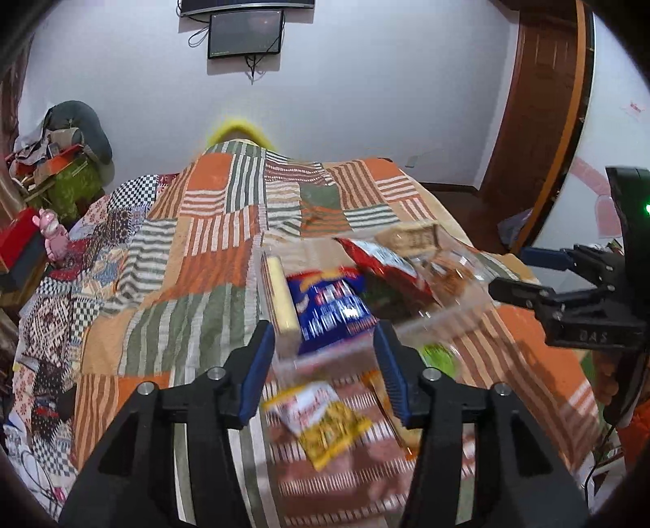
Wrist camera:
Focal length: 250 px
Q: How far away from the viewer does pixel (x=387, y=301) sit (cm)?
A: 22.8
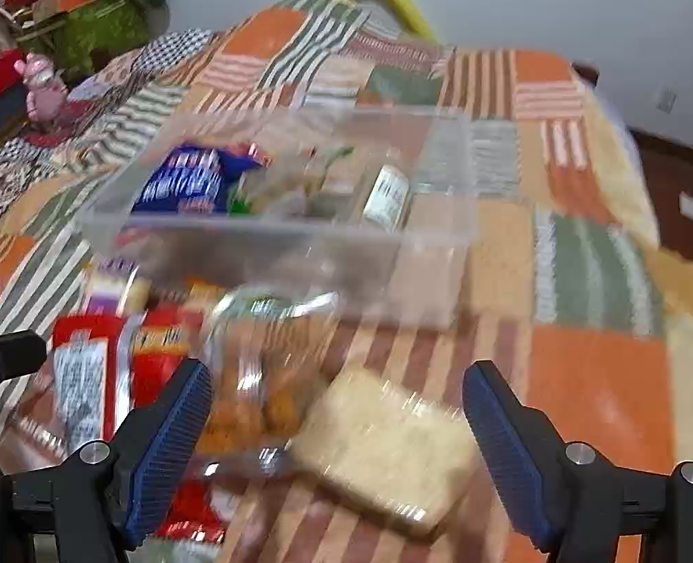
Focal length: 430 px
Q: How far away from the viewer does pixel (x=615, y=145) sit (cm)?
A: 47.4
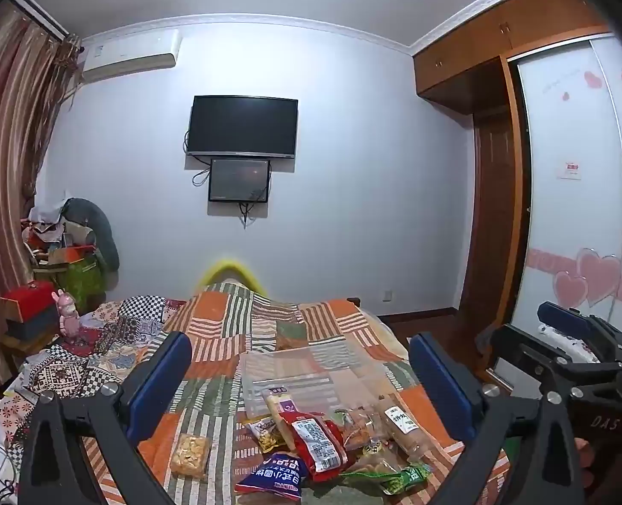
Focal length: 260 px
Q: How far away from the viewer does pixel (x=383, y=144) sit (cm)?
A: 188.2
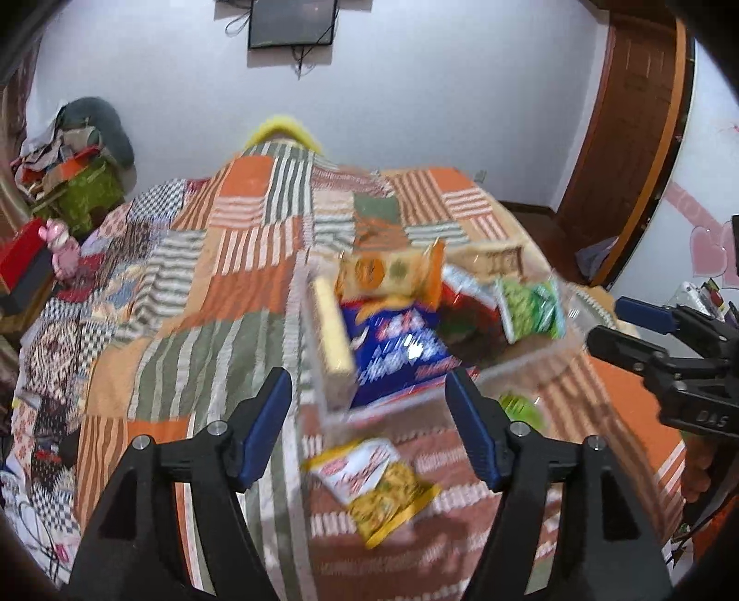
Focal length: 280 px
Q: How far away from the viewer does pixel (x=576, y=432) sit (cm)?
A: 19.8
